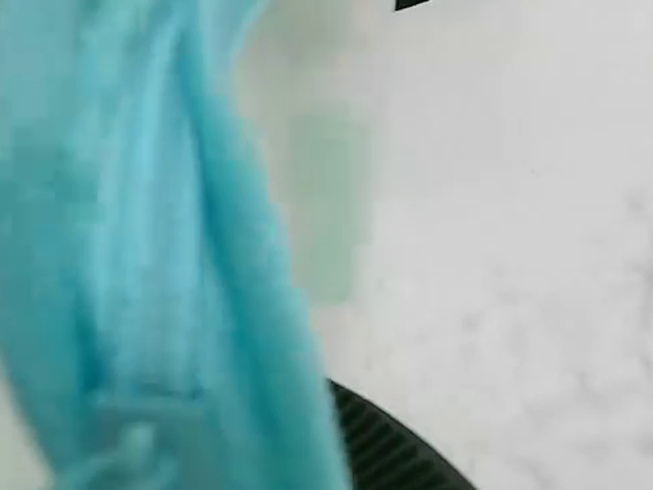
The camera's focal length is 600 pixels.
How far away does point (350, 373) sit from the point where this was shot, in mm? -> Estimated at 242 mm.
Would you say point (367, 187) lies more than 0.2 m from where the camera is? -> Yes
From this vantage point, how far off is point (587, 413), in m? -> Depth: 0.202 m.
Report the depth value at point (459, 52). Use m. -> Approximately 0.383 m.
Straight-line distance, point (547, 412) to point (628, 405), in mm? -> Close to 26 mm.
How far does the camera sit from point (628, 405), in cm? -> It's 20.0 cm away.
